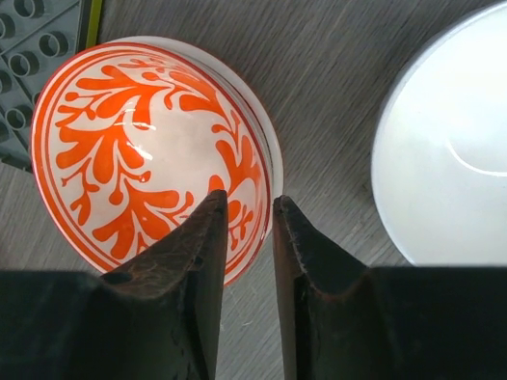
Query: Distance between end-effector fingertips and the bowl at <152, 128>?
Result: The bowl at <152, 128> sits 8 cm from the gripper's fingertips.
